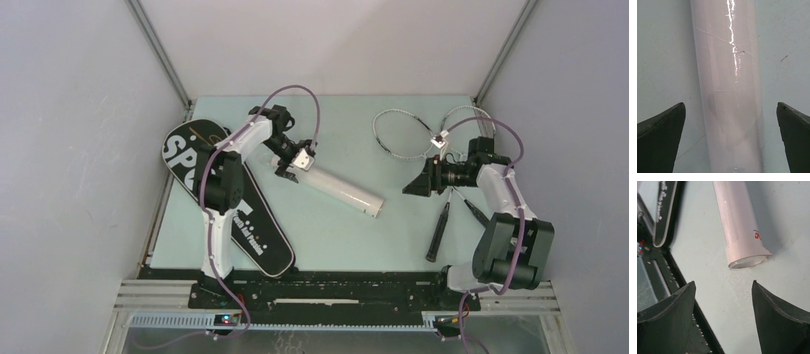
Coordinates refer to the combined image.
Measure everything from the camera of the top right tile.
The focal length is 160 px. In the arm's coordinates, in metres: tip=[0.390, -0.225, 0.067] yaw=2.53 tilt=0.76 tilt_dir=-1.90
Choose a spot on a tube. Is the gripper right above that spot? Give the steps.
Tube: pixel (729, 83)
Going straight down, the gripper lands at: (731, 104)
Gap right in the image ≈ -0.001 m
Gap up in the image ≈ 0.022 m
Image right, in the arm's axes = (cos(yaw), sin(yaw)) = (cos(2.53), sin(2.53)) = (-0.819, 0.574)
Image up, in the arm's axes = (-sin(yaw), cos(yaw)) = (-0.574, -0.819)
Move = gap right × image right + gap up × image up = -0.001 × (-0.819, 0.574) + 0.022 × (-0.574, -0.819) = (-0.012, -0.019) m
Target = tip + move = (0.390, -0.225) + (-0.012, -0.019) = (0.378, -0.244) m
Distance to move = √((-0.012)² + (-0.019)²) = 0.022 m
Lined up (within 0.02 m)? 0.022 ≥ 0.02, so no
